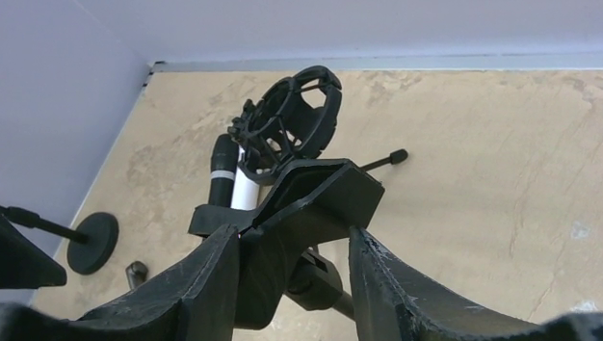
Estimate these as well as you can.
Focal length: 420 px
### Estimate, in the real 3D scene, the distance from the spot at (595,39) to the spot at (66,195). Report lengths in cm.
Best guess: 88.1 cm.

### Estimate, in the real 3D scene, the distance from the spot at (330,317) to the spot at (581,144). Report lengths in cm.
Best guess: 30.9 cm.

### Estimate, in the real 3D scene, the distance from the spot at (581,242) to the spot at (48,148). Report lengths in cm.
Best guess: 84.2 cm.

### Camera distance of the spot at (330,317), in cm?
About 45.2 cm.

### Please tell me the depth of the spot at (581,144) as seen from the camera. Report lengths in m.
Close to 0.411 m.

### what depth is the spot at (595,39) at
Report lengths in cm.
I'd estimate 44.6 cm.

